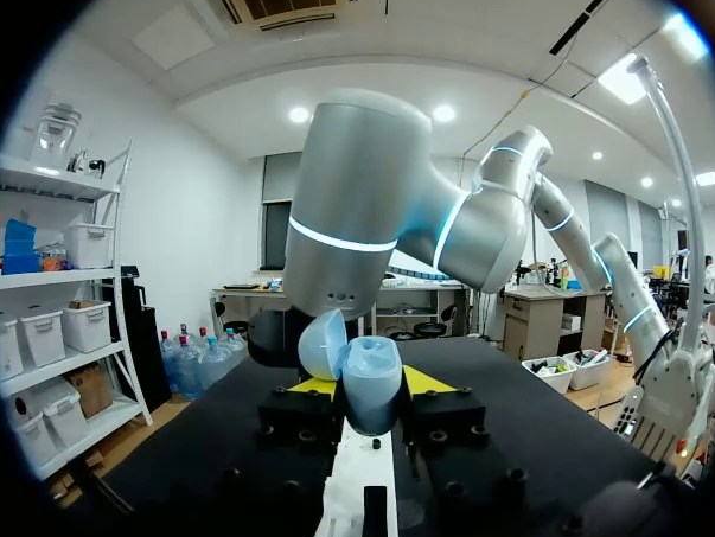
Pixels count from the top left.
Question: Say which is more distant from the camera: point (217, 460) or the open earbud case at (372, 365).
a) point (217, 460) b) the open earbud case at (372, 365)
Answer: a

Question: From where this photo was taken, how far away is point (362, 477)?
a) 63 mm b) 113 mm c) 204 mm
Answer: c

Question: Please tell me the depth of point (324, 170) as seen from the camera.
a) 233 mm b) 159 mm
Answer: b

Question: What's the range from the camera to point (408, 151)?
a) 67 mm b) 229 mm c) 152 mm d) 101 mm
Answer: c

